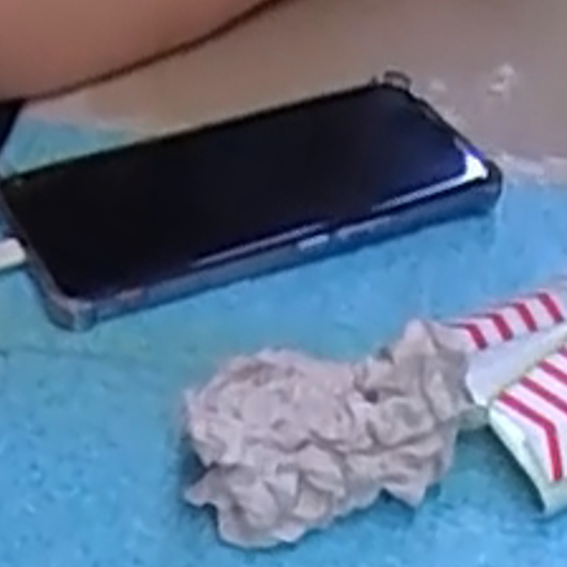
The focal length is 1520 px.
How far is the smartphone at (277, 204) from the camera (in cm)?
53.9
